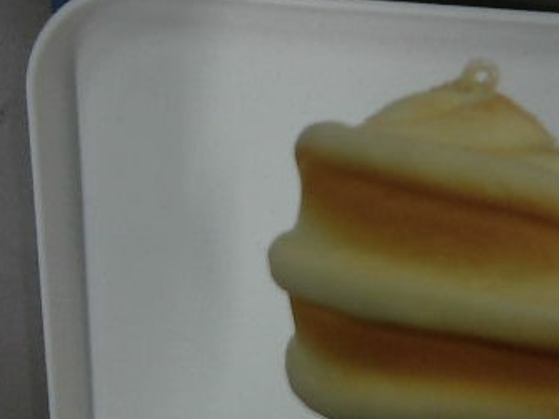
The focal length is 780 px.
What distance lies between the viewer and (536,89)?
23.9 cm

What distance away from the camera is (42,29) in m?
0.246

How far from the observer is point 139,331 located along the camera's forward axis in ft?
0.917

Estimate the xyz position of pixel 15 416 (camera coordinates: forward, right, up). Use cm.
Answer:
(29.7, -9.5, -7.5)

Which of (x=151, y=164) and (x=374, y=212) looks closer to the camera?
(x=374, y=212)

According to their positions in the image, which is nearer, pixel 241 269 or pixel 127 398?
pixel 241 269

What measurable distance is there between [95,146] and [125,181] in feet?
0.048

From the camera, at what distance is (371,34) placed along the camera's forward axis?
9.32 inches

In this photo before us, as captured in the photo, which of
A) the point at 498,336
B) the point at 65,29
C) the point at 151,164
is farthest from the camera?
the point at 151,164

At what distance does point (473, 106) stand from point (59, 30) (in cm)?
15.3

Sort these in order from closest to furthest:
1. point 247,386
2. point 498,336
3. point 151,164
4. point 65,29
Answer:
point 498,336
point 65,29
point 151,164
point 247,386

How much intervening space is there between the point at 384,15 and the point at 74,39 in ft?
0.308

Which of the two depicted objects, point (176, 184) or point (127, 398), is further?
point (127, 398)

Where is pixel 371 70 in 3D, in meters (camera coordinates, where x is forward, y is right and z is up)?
(0.241, 0.029, 0.044)

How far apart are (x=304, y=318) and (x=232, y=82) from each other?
0.138m

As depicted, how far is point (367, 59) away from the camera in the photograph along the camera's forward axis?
240 millimetres

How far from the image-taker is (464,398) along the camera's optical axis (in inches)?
4.55

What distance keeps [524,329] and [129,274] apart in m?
0.181

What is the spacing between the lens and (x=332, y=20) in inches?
9.30

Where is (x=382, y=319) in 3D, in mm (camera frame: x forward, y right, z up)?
(114, 15, -16)

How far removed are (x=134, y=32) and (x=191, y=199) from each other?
0.184 feet

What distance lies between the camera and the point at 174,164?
10.12 inches

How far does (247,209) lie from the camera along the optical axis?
0.856ft
